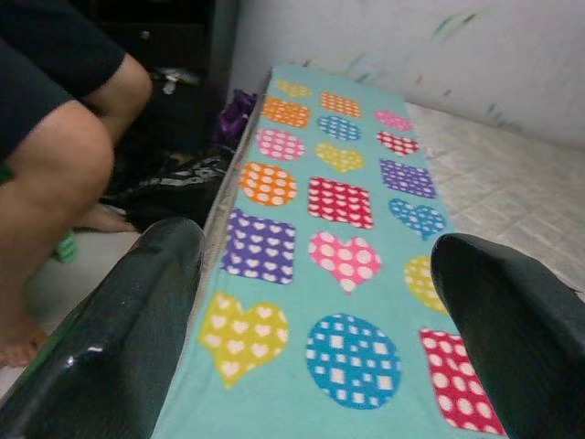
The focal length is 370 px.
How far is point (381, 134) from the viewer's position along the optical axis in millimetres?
1062

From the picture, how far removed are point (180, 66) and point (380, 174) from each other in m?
0.60

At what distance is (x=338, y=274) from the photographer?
0.61m

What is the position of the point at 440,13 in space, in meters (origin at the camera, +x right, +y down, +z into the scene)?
(0.473, -0.678, 1.210)

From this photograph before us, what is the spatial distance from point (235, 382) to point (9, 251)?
40.8 centimetres

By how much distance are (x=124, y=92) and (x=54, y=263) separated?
1.557 ft

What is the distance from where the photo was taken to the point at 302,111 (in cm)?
103.2

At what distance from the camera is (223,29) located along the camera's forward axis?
40.81 inches

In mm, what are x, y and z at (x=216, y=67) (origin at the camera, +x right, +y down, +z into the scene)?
(-233, -442, 1071)

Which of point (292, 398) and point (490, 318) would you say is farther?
point (292, 398)

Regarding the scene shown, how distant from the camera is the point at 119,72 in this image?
78.1cm

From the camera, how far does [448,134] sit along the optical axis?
121.4cm

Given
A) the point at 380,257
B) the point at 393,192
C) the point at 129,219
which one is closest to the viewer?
the point at 380,257

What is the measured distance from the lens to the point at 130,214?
106.4 cm

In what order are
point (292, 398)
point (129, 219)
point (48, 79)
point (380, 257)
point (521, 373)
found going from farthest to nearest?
point (129, 219), point (380, 257), point (48, 79), point (292, 398), point (521, 373)

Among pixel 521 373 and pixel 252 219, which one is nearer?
pixel 521 373

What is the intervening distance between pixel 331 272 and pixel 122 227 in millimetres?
708

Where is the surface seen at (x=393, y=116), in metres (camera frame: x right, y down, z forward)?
(0.312, -0.330, 1.188)

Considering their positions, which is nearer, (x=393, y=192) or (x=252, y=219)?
(x=252, y=219)

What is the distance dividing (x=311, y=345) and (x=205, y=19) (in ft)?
2.68

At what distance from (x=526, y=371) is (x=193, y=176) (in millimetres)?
1028

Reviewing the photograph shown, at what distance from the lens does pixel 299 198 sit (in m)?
0.74

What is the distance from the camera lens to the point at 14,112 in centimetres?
48.1
